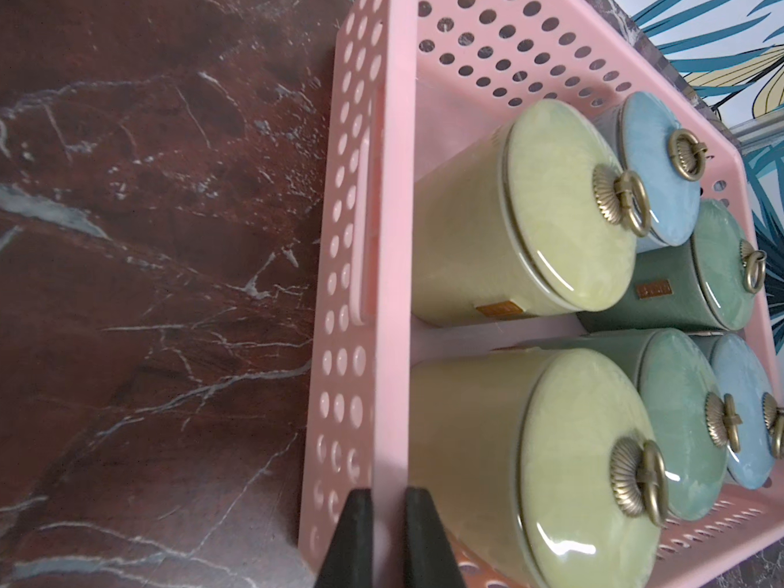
the yellow-green canister near x=582, y=478 range from camera (centimetres): 11.4
the yellow-green canister near x=582, y=478 side relative to gripper (left/right): right
